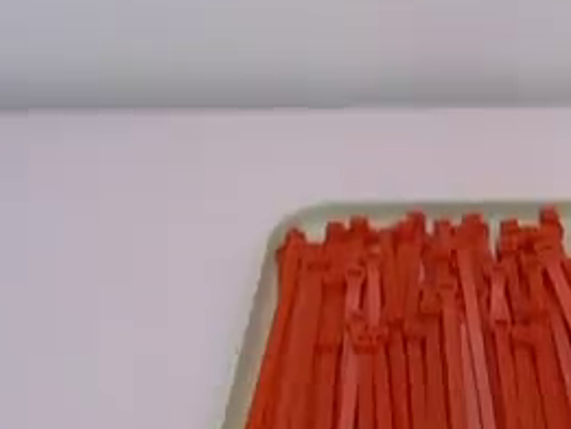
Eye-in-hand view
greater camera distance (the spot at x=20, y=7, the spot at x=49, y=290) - The spot at x=20, y=7.
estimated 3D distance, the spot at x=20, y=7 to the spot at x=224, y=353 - 302 mm.
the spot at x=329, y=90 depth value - 566 mm.
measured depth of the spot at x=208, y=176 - 489 mm.
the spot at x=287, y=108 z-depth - 571 mm.
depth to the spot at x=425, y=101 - 562 mm.
